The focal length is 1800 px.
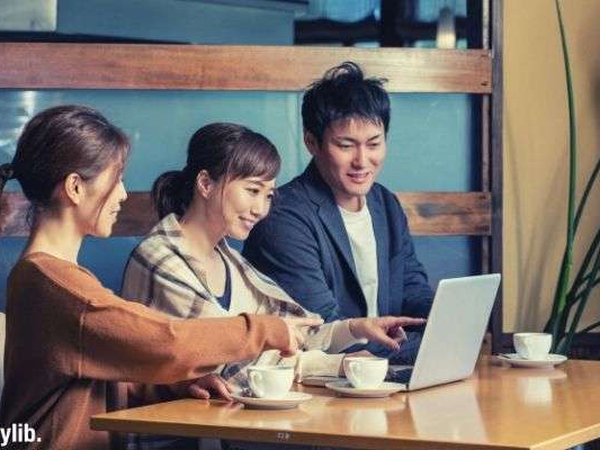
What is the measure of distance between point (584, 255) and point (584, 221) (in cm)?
11

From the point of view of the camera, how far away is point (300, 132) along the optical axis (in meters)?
5.35

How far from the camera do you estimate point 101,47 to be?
505 cm

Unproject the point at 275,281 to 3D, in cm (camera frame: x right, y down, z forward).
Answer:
(-6, 13, 416)

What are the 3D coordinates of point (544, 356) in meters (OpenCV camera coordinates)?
(0.52, 0.28, 3.83)

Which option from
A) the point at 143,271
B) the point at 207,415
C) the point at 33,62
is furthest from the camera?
the point at 33,62

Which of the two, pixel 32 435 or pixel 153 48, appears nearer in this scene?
pixel 32 435

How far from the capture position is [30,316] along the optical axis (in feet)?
9.84

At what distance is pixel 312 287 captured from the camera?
4.16 metres

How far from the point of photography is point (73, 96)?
5.12m

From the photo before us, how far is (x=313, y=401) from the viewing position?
3115 millimetres

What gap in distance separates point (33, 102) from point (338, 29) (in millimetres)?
965

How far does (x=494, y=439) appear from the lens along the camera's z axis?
2583 mm

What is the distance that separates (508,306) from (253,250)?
1.54 meters

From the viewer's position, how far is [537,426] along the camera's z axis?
9.04 feet

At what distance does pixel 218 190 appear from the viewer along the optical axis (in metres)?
3.83

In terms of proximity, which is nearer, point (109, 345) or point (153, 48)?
point (109, 345)

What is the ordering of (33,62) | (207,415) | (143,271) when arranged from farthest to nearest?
1. (33,62)
2. (143,271)
3. (207,415)

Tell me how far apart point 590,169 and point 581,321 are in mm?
483

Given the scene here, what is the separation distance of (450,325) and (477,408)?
0.31 metres

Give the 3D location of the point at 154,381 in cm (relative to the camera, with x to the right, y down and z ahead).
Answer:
(-24, 26, 300)

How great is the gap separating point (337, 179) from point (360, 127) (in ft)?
0.46

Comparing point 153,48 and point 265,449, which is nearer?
point 265,449
